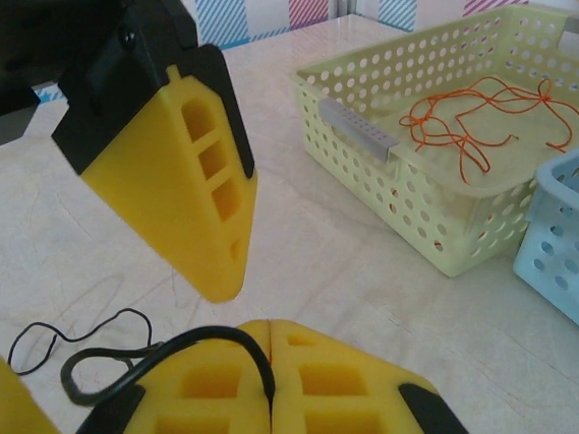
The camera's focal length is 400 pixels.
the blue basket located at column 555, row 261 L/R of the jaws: right
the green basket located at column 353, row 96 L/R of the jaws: right
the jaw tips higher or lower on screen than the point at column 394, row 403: higher
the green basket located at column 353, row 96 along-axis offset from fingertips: 32.9 centimeters
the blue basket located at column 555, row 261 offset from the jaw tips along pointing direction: 11.7 centimeters
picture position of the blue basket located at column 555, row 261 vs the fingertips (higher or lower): higher
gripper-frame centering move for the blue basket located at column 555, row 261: right by 16.3 centimeters, down by 6.3 centimeters
